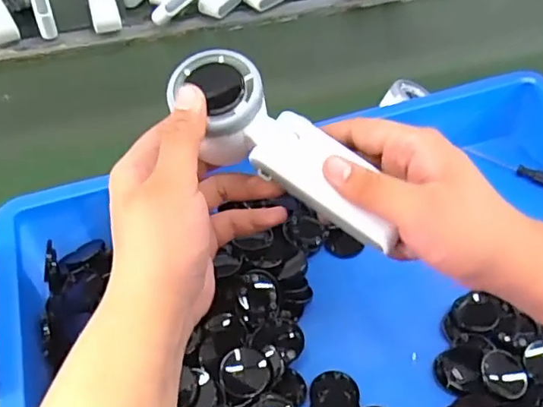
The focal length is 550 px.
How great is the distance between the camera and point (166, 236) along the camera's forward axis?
30.3cm

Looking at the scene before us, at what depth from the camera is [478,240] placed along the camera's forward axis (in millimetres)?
301

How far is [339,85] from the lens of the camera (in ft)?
3.300

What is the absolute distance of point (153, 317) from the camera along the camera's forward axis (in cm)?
29.1

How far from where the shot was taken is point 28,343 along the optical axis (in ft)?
1.340

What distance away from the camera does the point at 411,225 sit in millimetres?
308

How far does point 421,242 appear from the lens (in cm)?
30.7

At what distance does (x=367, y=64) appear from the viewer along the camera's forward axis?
3.288ft

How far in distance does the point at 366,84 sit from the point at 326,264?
22.51 inches

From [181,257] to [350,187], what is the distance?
105 millimetres

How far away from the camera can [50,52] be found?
84.7cm

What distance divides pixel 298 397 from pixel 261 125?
216 mm

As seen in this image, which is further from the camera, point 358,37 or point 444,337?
point 358,37

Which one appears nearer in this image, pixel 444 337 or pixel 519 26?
pixel 444 337

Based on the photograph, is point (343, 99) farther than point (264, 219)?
Yes

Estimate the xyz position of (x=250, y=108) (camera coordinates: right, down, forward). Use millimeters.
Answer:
(-12, -58, 339)

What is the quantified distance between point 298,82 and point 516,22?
0.405 m

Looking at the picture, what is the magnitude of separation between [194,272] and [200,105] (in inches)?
3.79

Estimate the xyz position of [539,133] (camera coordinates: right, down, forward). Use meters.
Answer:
(0.293, -0.077, 0.599)

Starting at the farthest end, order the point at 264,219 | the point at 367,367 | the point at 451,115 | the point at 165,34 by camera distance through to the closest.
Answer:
the point at 165,34 > the point at 451,115 > the point at 367,367 > the point at 264,219

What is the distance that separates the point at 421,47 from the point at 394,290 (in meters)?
0.639

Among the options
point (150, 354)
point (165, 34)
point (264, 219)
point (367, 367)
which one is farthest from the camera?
point (165, 34)

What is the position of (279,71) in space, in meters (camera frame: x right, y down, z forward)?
(0.013, -0.227, 0.956)
